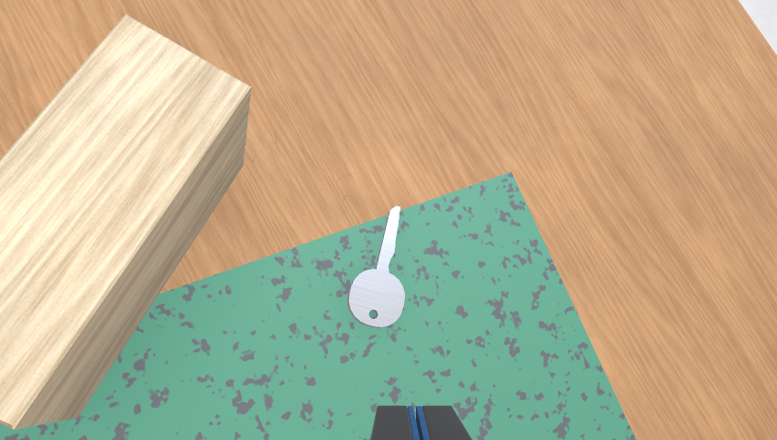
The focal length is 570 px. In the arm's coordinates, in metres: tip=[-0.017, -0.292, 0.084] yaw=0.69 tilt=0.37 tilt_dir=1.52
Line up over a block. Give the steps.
Block: pixel (106, 212)
Where the gripper would land: (338, 411)
Offset right in the picture ≈ -0.082 m
Offset up in the picture ≈ 0.057 m
Picture right, in the arm's axes = (cos(yaw), sin(yaw)) = (cos(0.69), sin(0.69)) = (0.771, 0.637)
Picture up, in the arm's axes = (-sin(yaw), cos(yaw)) = (-0.637, 0.771)
Move = offset right × picture right + offset up × picture up = -0.082 × (0.771, 0.637) + 0.057 × (-0.637, 0.771) = (-0.100, -0.008) m
Target = tip + move = (-0.017, -0.292) + (-0.100, -0.008) = (-0.117, -0.300) m
Distance to move = √((-0.100)² + (-0.008)²) = 0.100 m
Lined up before the move (within 0.02 m)? 0.100 ≥ 0.02, so no
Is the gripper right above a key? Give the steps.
Key: pixel (378, 284)
Where the gripper would land: (338, 411)
Offset right in the picture ≈ 0.016 m
Offset up in the picture ≈ 0.053 m
Picture right, in the arm's axes = (cos(yaw), sin(yaw)) = (cos(0.69), sin(0.69)) = (0.771, 0.637)
Picture up, in the arm's axes = (-sin(yaw), cos(yaw)) = (-0.637, 0.771)
Move = offset right × picture right + offset up × picture up = 0.016 × (0.771, 0.637) + 0.053 × (-0.637, 0.771) = (-0.021, 0.051) m
Target = tip + move = (-0.017, -0.292) + (-0.021, 0.051) = (-0.038, -0.241) m
Distance to move = √((-0.021)² + 0.051²) = 0.055 m
Lined up (within 0.02 m)? 0.055 ≥ 0.02, so no
